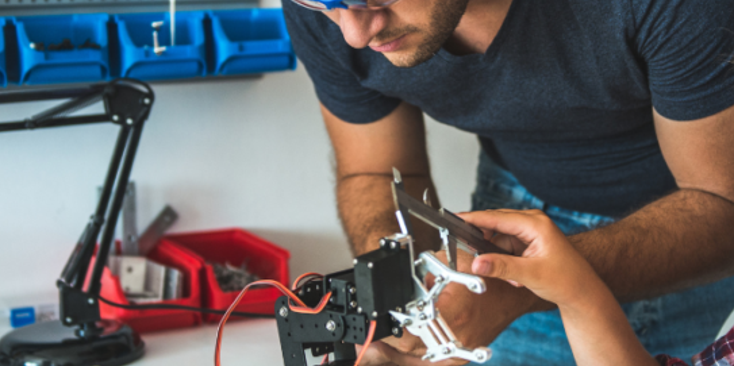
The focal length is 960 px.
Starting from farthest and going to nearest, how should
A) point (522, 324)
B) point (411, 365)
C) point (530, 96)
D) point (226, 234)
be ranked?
point (226, 234)
point (522, 324)
point (530, 96)
point (411, 365)

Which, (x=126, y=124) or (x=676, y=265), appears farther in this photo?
(x=126, y=124)

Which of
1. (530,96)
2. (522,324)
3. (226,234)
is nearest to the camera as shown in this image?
(530,96)

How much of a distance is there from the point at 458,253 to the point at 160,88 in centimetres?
98

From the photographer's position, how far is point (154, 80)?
1.98 metres

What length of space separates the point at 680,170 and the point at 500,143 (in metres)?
0.39

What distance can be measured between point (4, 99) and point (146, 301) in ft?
1.57

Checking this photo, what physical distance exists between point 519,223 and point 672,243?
350mm

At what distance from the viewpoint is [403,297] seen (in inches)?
41.0

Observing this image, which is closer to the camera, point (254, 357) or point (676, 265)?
point (676, 265)

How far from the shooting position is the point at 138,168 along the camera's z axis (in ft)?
6.97

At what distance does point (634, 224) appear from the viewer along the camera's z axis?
1.41m

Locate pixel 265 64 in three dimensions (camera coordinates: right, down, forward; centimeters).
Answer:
(-21, -24, 201)

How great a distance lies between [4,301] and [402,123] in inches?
36.0

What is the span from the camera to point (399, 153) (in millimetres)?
1832

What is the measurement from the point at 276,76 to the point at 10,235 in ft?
2.18

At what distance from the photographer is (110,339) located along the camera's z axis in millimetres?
1712

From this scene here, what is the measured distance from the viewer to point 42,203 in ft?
6.79

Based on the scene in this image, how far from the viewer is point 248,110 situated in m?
2.20

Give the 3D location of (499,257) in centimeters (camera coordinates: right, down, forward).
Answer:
(15, 8, 109)

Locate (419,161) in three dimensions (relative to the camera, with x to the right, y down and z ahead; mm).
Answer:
(104, -42, 1881)

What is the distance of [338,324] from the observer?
1.10 meters

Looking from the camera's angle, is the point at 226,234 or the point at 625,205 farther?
the point at 226,234
